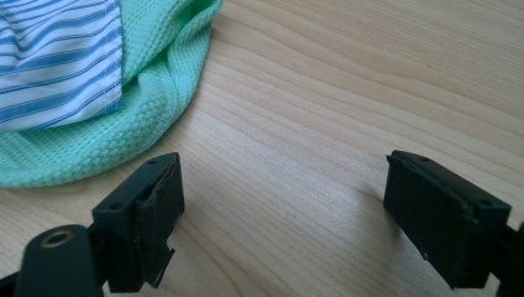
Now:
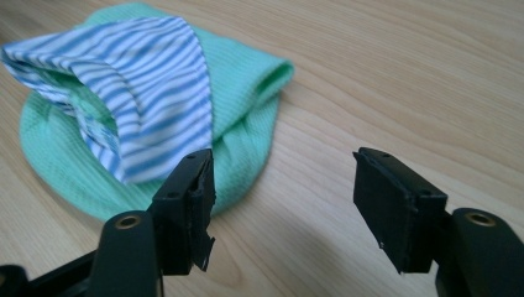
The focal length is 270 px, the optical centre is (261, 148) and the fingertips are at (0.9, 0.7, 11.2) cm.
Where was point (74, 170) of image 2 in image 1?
out of view
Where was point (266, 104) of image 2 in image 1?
[192, 40]
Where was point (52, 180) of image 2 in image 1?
out of view
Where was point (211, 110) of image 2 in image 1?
[122, 45]
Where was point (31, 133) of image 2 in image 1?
out of view
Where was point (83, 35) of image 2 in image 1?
out of view
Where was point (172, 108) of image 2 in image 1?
[68, 41]
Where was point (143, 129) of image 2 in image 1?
[23, 63]
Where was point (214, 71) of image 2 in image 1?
[126, 1]
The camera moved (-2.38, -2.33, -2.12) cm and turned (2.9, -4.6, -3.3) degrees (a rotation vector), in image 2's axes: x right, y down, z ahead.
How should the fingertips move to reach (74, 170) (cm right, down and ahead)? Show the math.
In image 1: out of view, so can't triangulate
Depth ~ 14.3 cm
Right of the camera = (x - centre x) * depth / focal length = (74 - 261) * 14.3 / 270 = -9.9 cm
Down from the camera = (y - centre y) * depth / focal length = (170 - 148) * 14.3 / 270 = 1.2 cm
From the fingertips = (right, down, depth) - fingertips = (-9.9, 1.2, 14.3) - (0.9, 0.7, 11.2) = (-10.8, 0.5, 3.1) cm
Would the fingertips close on that exact spot? no
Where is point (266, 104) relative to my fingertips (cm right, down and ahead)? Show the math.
In image 1: (192, 40)
Lens distortion: small
With the camera's turn undone = (192, 40) rotated by (-2.9, 4.6, 3.3) degrees = (221, 54)
Parallax in y = 54 - 104 = -50 px
Pixels from centre = 54 - 148 = -94 px
Depth = (focal length * move down - pixels from centre * move ahead) / parallax = (270 * (-2.33) - (-94) * (-2.12)) / (-50) = (-629.1 - 199.28) / (-50) = -828.38 / (-50) = 16.6 cm
Right of the camera = (x - centre x) * depth / focal length = (266 - 261) * 16.6 / 270 = 0.3 cm
Down from the camera = (y - centre y) * depth / focal length = (104 - 148) * 16.6 / 270 = -2.7 cm
From the fingertips = (right, down, depth) - fingertips = (0.3, -2.7, 16.6) - (0.9, 0.7, 11.2) = (-0.6, -3.4, 5.4) cm
Would the fingertips close on that exact spot? no
